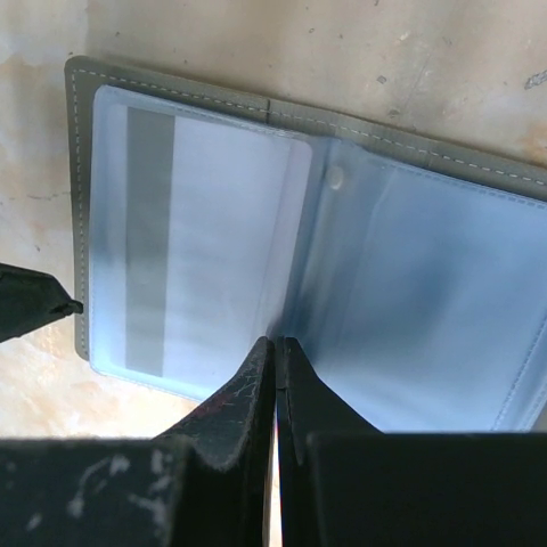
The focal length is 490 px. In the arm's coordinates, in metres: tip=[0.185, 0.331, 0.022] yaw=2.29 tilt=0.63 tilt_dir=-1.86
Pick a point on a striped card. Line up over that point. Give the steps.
Striped card: pixel (195, 251)
Spot straight below the gripper: (279, 344)
Gap right in the picture ~ -0.026 m
Gap up in the picture ~ 0.027 m
Picture right, in the arm's axes = (cos(yaw), sin(yaw)) = (cos(2.29), sin(2.29)) = (-0.659, 0.752)
Picture up, in the arm's axes = (-sin(yaw), cos(yaw)) = (-0.752, -0.659)
Move = gap right * picture right + gap up * picture up = -0.026 * (-0.659, 0.752) + 0.027 * (-0.752, -0.659) = (-0.003, -0.037) m
Goal = tip + move = (0.185, 0.331) + (-0.003, -0.037) = (0.182, 0.294) m
Length of the move = sqrt((-0.003)**2 + (-0.037)**2) = 0.037 m
Lined up already (within 0.02 m)? 0.037 >= 0.02, so no
